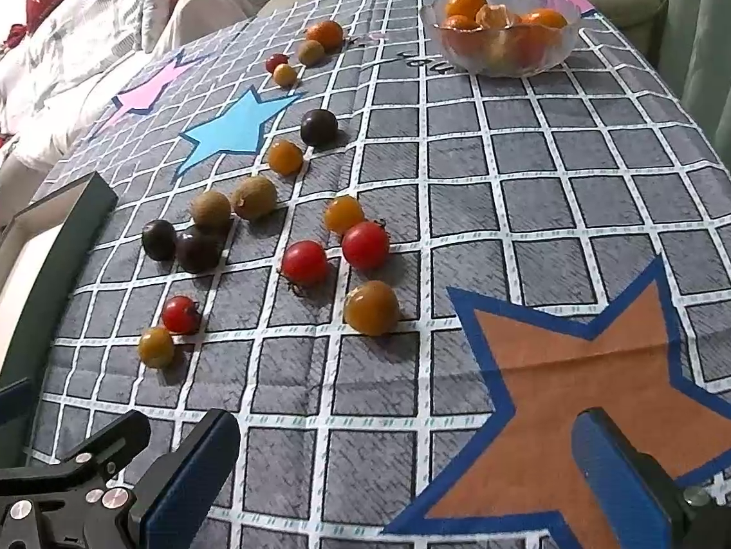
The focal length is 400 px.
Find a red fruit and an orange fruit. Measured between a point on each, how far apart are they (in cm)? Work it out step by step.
Red fruit: pixel (365, 245), depth: about 17.6 cm
Orange fruit: pixel (465, 3), depth: about 25.3 cm
Offset across the image: about 22.6 cm
Depth offset = 25.3 - 17.6 = 7.7 cm
Distance = sqrt(offset across the image^2 + depth offset^2) = sqrt(22.6^2 + 7.7^2) = 23.9 cm
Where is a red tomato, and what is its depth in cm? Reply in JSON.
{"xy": [183, 317], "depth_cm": 17.8}
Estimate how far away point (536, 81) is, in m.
0.252
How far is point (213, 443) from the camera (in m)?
0.092
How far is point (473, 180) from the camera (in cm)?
20.6
